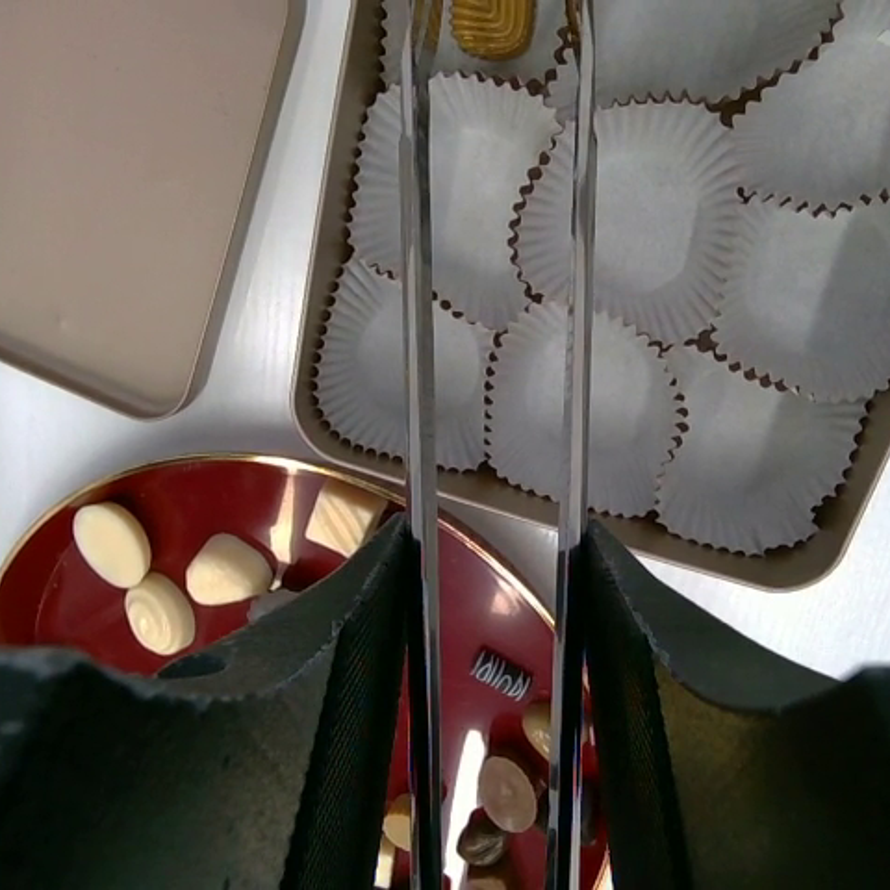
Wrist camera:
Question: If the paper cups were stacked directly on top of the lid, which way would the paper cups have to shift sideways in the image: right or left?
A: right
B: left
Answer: B

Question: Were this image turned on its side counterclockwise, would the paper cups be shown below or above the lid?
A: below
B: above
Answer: B

